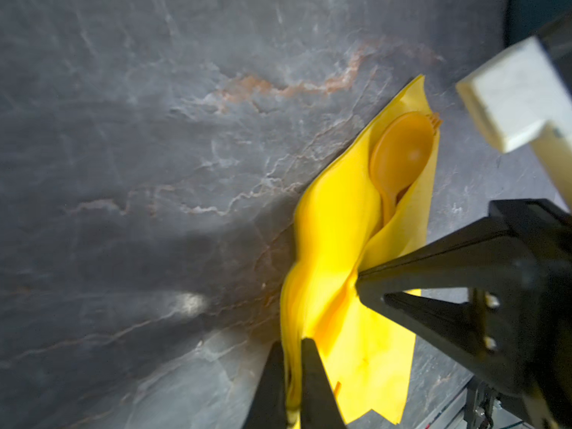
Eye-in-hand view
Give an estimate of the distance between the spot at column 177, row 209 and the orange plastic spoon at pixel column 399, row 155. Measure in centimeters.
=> 12.3 cm
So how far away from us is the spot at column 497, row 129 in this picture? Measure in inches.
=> 3.6 in
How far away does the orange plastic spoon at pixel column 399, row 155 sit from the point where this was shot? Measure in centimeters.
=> 14.9 cm
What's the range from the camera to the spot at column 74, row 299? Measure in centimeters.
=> 8.0 cm
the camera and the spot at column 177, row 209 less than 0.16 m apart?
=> yes
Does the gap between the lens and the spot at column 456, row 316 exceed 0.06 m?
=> yes
